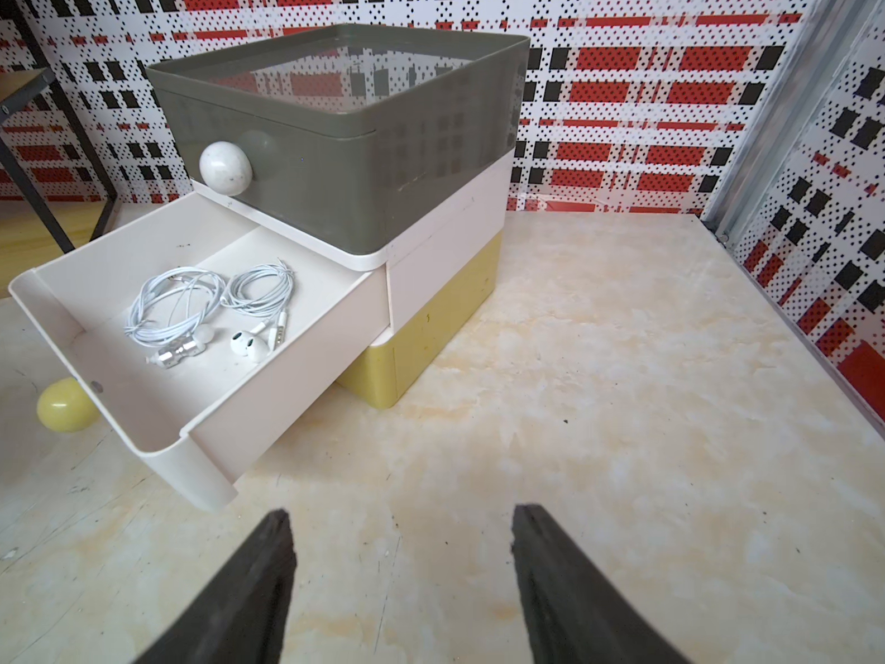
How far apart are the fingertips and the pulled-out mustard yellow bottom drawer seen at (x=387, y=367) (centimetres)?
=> 18.7
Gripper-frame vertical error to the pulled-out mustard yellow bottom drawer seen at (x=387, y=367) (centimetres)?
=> down 6.5
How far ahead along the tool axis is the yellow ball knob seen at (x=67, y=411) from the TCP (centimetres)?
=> 9.8
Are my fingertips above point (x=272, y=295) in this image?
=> no
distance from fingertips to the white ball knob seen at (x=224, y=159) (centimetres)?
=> 21.4
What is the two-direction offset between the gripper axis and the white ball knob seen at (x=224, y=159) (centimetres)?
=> left 10.5, then up 7.0
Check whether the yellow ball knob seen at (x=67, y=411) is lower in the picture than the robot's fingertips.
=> no
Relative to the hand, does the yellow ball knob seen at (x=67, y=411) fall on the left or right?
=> left
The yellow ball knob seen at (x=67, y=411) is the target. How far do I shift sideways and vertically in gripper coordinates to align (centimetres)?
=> left 18.2, then down 4.3
